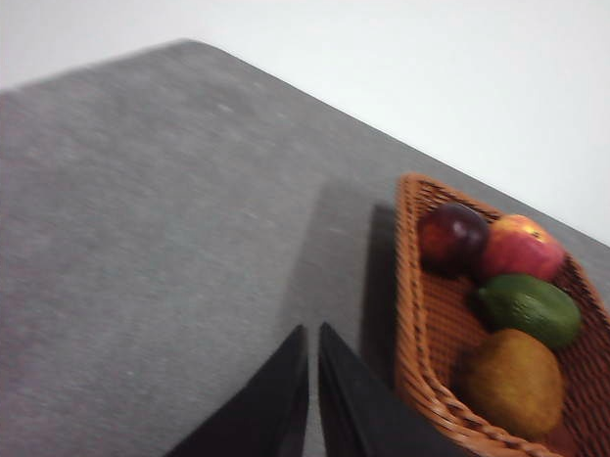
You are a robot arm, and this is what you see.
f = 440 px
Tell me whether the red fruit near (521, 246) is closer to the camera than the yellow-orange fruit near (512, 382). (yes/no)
no
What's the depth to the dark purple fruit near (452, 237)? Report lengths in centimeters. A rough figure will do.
37 cm
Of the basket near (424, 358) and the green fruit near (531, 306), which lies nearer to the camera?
the basket
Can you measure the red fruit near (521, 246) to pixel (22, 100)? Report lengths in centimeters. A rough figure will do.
42 cm
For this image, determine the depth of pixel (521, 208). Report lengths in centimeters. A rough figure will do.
71 cm
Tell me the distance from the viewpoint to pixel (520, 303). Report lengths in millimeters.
338 mm
